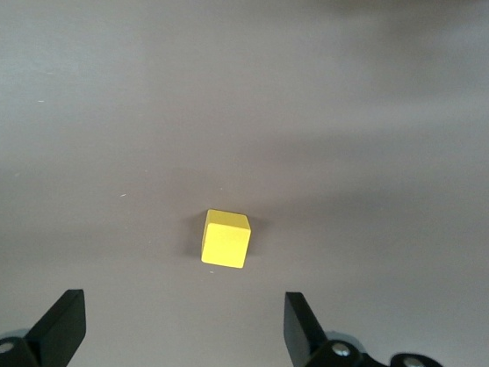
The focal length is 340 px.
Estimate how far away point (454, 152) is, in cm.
41.5
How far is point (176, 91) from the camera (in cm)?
39.4
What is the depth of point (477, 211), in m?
0.433
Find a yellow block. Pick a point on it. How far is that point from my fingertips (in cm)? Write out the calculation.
Where the fingertips would meet: pixel (187, 300), depth ≈ 16.4 cm
Yellow block: pixel (226, 228), depth ≈ 38.4 cm
Ahead = object depth - fingertip depth = 38.4 - 16.4 = 22.0 cm
Right of the fingertips ≈ 3.0 cm
Down from the fingertips ≈ -0.1 cm
Total distance = √(ahead² + right² + down²) = √(22.0² + 3.0² + (-0.1)²) = 22.2 cm
